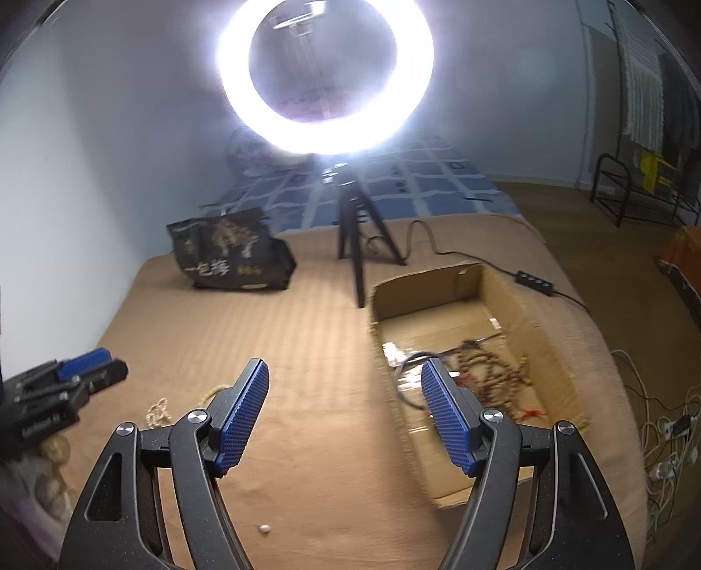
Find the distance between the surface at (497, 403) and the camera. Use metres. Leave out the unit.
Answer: 0.229
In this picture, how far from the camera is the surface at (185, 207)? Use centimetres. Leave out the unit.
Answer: 78.4
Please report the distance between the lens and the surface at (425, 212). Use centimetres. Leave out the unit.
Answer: 59.5
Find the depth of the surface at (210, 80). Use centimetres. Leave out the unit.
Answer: 80.1
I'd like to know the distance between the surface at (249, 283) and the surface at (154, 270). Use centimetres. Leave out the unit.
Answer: 36.8
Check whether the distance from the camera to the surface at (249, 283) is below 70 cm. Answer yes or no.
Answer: yes
